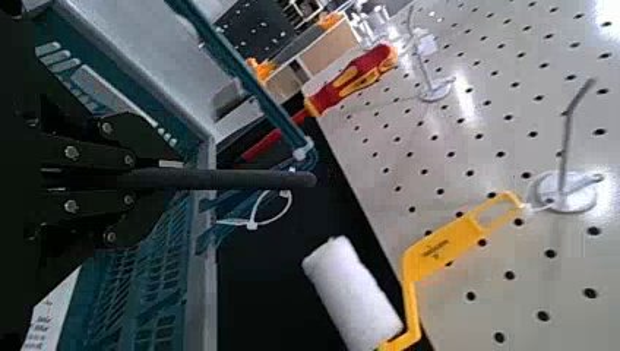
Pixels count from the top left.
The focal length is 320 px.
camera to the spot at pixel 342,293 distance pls 0.225 meters.
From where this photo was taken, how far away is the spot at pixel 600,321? It's roughly 0.177 meters from the lens.
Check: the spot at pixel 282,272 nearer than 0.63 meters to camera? Yes
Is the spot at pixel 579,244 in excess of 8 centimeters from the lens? Yes
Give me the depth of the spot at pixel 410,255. Roughly 0.236 meters.
